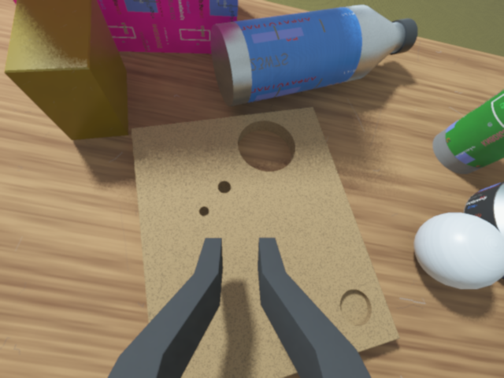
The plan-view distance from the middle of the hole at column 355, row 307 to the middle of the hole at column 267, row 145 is 134 millimeters.
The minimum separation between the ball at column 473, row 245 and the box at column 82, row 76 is 239 millimeters.
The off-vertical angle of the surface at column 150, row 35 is 0 deg.
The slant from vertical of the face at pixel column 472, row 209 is 0 deg.
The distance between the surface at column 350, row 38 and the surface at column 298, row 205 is 142 millimeters.
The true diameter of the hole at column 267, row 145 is 48 millimeters.
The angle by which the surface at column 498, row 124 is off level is 90 deg.
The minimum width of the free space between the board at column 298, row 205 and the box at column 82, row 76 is 7 millimeters.
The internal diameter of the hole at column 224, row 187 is 10 millimeters.
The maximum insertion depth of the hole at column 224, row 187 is 10 millimeters.
